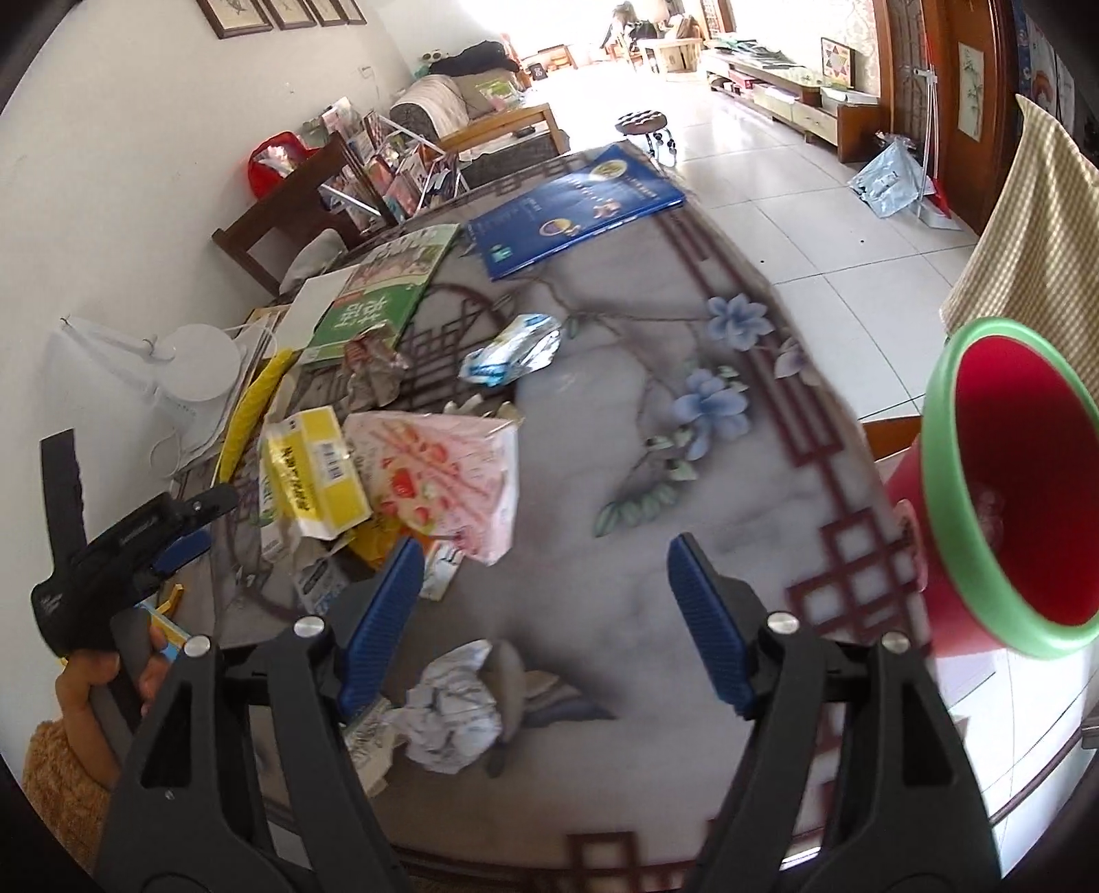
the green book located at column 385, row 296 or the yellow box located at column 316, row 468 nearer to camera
yellow box

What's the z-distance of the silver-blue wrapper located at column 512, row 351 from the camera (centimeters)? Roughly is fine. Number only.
34

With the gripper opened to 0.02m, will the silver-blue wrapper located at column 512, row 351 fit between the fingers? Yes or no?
No

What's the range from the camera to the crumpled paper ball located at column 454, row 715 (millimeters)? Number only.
188

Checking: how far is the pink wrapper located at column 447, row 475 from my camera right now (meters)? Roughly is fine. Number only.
0.25

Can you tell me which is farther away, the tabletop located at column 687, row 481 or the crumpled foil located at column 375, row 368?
crumpled foil

